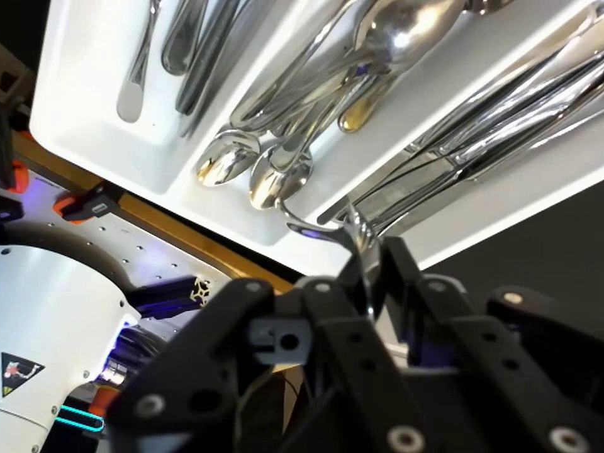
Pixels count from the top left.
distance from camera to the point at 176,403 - 3.4in.
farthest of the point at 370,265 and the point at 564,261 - The point at 564,261.
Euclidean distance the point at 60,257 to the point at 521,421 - 18.0in.
